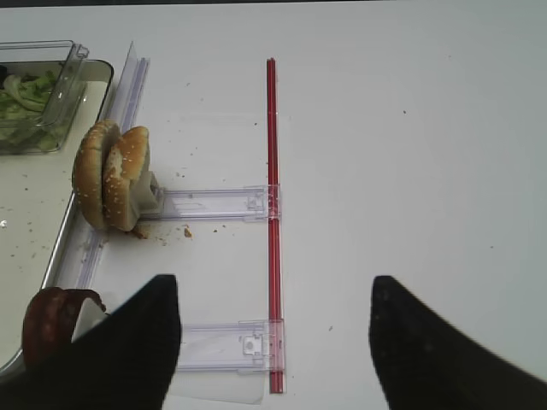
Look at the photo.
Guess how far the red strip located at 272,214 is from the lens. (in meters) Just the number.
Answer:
0.400
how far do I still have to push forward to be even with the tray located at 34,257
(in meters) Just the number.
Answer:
0.228
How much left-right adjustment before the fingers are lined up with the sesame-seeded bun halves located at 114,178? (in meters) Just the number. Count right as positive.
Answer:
-0.125
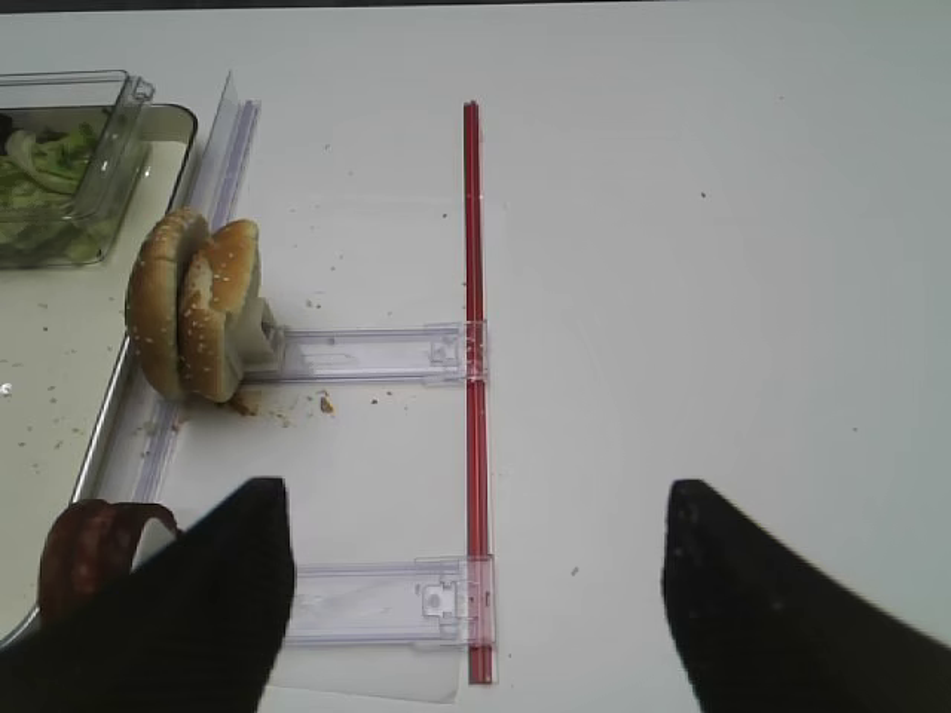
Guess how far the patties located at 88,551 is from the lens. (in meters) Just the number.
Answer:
0.277
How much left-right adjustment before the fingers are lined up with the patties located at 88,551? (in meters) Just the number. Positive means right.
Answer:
-0.147
